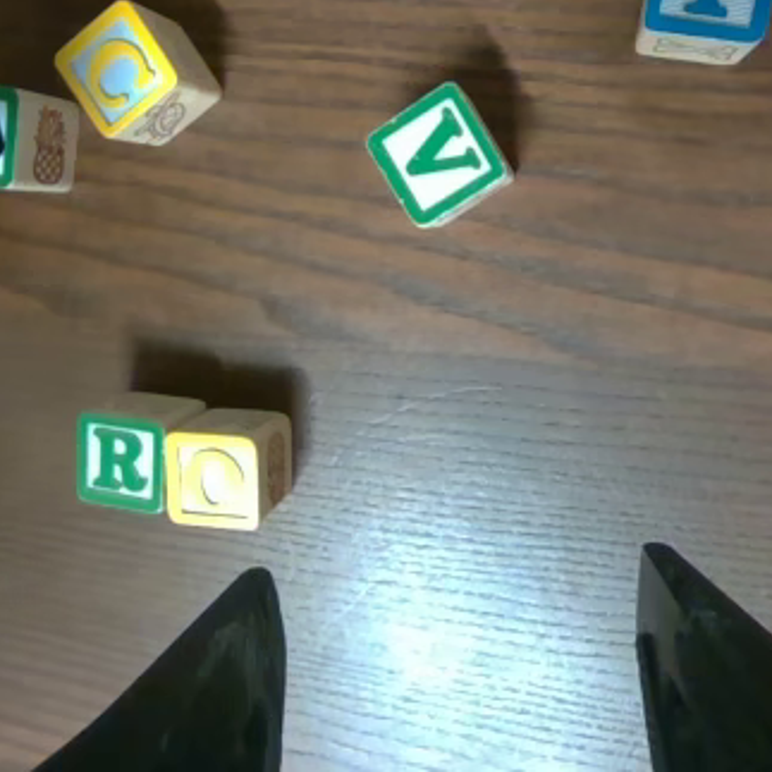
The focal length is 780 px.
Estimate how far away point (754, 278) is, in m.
0.230
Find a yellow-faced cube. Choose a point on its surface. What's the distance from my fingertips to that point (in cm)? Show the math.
Where the fingertips would meet: at (435, 623), depth ~ 9.5 cm
Yellow-faced cube: at (135, 68), depth ~ 22.3 cm
Forward = object depth - fingertip depth = 22.3 - 9.5 = 12.8 cm
Right of the fingertips ~ -8.7 cm
Down from the fingertips ~ -11.3 cm
Distance = sqrt(forward**2 + right**2 + down**2) = sqrt(12.8**2 + (-8.7)**2 + (-11.3)**2) = 19.2 cm
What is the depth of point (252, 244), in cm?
25.7
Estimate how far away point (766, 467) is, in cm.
23.8
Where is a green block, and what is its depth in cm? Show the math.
Position in the image: (436, 151)
Edge pixels: (406, 107), (470, 206)
Apparent size = sqrt((470 - 406)**2 + (206 - 107)**2) = 118 px
Real size ~ 3.2 cm
Depth = focal length * real size / apparent size = 780 * 3.2 / 118 = 21.2 cm
